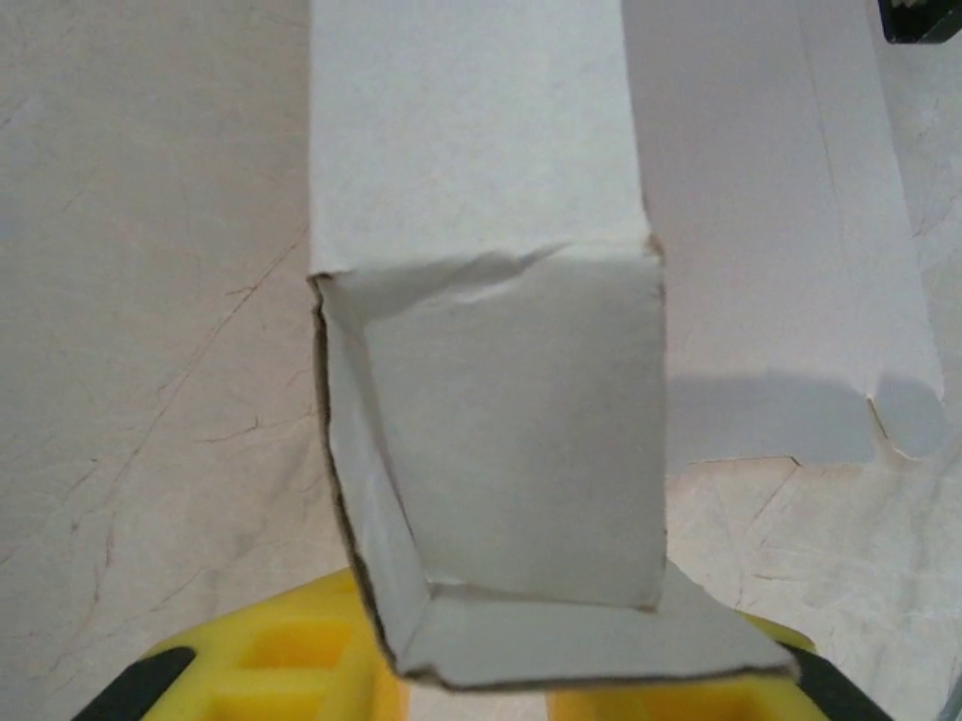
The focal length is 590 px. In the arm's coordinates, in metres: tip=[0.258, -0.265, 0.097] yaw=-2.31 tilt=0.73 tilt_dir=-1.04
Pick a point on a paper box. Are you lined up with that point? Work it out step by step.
Paper box: at (486, 269)
Going straight down, the gripper lands at: (407, 551)
Error right in the image ≈ -0.013 m (as if seen from straight overhead; perspective puts the point's pixel right of the landing spot)
Error up in the image ≈ 0.032 m
Image right, in the arm's axes = (cos(yaw), sin(yaw)) = (cos(-2.31), sin(-2.31)) = (-0.674, -0.739)
Image up, in the arm's axes = (-sin(yaw), cos(yaw)) = (0.739, -0.674)
Move = error right · image right + error up · image up = -0.013 · (-0.674, -0.739) + 0.032 · (0.739, -0.674) = (0.032, -0.012) m
New position = tip + move = (0.258, -0.265) + (0.032, -0.012) = (0.290, -0.277) m
Distance to move = √(0.032² + (-0.012)²) = 0.034 m
Lined up (within 0.02 m)? 0.034 ≥ 0.02, so no
